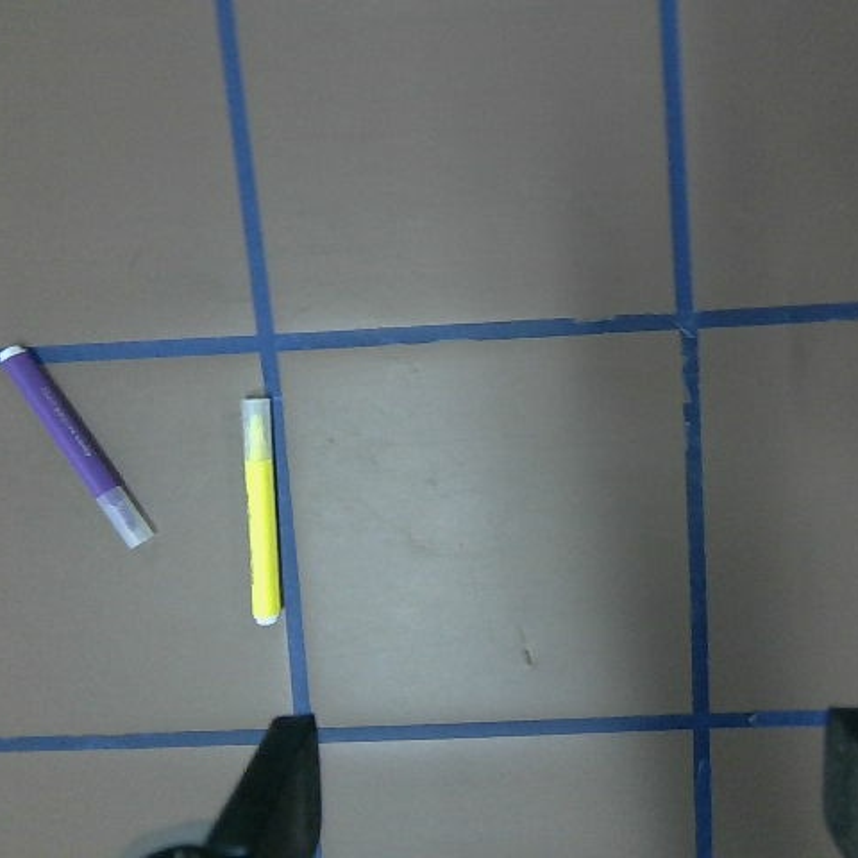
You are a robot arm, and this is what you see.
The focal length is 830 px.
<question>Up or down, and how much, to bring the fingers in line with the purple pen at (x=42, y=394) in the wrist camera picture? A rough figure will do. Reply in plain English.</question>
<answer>I'd say 0.04 m up.</answer>
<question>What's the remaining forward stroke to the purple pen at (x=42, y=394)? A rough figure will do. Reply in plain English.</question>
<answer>0.32 m.</answer>
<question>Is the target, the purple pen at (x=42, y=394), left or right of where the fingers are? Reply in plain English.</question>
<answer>Left!</answer>
